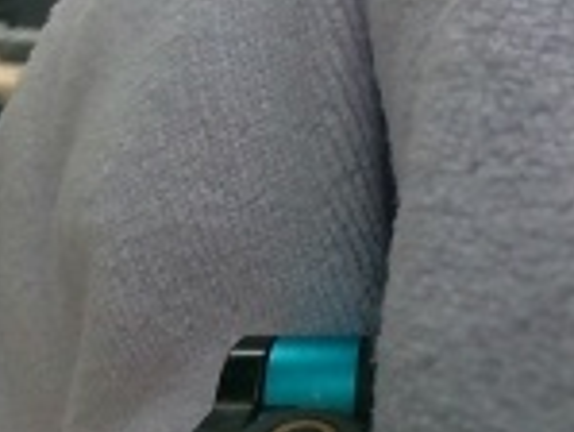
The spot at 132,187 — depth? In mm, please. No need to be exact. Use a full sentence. From where the picture was taken, the spot at 132,187 is about 116 millimeters away.
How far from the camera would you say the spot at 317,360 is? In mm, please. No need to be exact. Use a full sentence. The spot at 317,360 is at a depth of 88 millimeters.
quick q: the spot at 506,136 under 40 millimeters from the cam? no
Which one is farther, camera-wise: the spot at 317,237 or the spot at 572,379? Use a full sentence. Of the spot at 317,237 and the spot at 572,379, the one farther from the camera is the spot at 317,237.
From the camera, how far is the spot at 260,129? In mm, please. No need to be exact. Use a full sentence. The spot at 260,129 appears at a camera distance of 108 millimeters.
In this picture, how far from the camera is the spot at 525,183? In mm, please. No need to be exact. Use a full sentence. By my estimate, the spot at 525,183 is 67 millimeters from the camera.
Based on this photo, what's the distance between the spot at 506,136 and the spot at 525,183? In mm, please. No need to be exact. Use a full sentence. Between the spot at 506,136 and the spot at 525,183, the distance is 5 millimeters.
